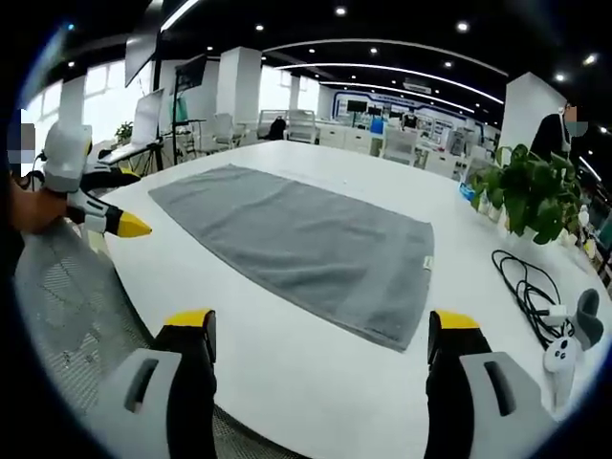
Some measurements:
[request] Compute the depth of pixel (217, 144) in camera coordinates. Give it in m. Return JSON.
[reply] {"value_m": 2.794}
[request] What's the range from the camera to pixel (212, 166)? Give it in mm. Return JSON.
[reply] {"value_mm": 682}
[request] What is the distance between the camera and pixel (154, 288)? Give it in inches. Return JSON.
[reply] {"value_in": 8.0}
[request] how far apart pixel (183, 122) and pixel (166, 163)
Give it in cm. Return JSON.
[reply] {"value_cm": 58.5}
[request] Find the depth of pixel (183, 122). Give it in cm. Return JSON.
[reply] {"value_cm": 145.4}
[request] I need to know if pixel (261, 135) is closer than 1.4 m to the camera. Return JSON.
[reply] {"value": false}
